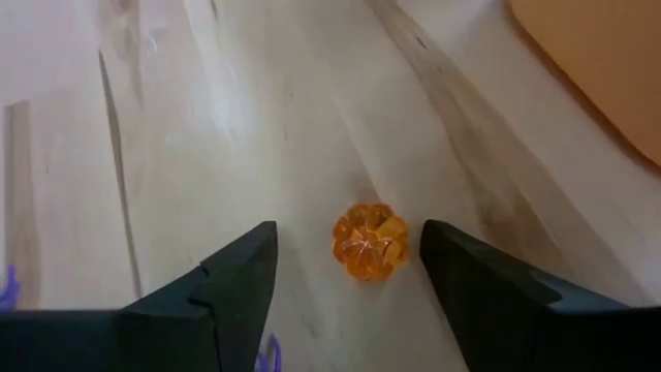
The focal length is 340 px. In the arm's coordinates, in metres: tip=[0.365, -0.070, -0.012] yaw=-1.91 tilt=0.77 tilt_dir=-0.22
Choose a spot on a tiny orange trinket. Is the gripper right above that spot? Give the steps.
Tiny orange trinket: pixel (370, 231)
Spot straight below the gripper: (360, 240)
Offset right in the image ≈ 0.003 m
Offset up in the image ≈ 0.001 m
Image right, in the arm's axes = (cos(yaw), sin(yaw)) = (cos(-1.91), sin(-1.91)) = (-0.333, -0.943)
Image up, in the arm's axes = (-sin(yaw), cos(yaw)) = (0.943, -0.333)
Move = offset right * image right + offset up * image up = 0.003 * (-0.333, -0.943) + 0.001 * (0.943, -0.333) = (0.000, -0.003) m
Target = tip + move = (0.365, -0.070) + (0.000, -0.003) = (0.365, -0.073) m
Length of the move = sqrt(0.000^2 + (-0.003)^2) = 0.003 m
Lined up (within 0.02 m)? 0.003 < 0.02, so yes
